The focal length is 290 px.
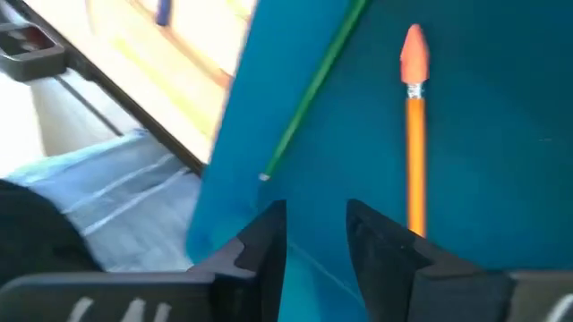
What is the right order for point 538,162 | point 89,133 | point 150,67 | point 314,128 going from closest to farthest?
point 538,162 → point 314,128 → point 150,67 → point 89,133

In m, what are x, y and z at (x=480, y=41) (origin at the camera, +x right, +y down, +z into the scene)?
(0.079, -0.051, 0.121)

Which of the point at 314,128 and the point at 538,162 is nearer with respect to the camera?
the point at 538,162

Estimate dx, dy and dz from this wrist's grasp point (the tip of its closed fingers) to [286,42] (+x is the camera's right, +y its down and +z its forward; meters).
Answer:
(-0.013, -0.069, 0.013)

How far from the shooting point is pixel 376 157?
0.561 ft

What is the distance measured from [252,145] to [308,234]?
0.100 m

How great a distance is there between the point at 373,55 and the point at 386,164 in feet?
0.200

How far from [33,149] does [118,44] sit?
3.785 metres

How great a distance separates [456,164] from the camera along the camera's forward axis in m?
0.149

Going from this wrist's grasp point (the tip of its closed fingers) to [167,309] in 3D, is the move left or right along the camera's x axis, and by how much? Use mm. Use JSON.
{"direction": "left", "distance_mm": 26}

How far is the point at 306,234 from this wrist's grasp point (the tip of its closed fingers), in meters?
0.131

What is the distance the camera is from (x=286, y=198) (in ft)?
0.739

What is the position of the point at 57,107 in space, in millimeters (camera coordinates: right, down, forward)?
(-2043, -475, 2514)

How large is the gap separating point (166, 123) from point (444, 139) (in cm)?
22.2

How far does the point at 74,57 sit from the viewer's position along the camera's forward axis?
278 mm

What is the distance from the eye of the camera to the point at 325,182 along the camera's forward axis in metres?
0.199

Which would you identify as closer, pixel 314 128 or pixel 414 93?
pixel 414 93

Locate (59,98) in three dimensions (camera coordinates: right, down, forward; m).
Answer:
(-1.948, -0.532, 2.415)

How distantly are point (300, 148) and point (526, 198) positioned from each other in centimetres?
12.5

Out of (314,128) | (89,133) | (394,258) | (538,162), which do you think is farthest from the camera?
(89,133)

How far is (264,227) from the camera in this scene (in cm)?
7.9

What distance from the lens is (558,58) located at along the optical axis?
0.368ft

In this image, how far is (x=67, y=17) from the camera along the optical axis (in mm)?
264

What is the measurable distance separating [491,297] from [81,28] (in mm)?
340

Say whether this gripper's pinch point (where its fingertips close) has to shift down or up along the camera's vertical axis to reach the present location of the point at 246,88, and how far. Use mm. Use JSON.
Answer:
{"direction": "up", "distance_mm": 49}

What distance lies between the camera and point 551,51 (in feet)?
0.368

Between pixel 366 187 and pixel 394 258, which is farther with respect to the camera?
pixel 366 187
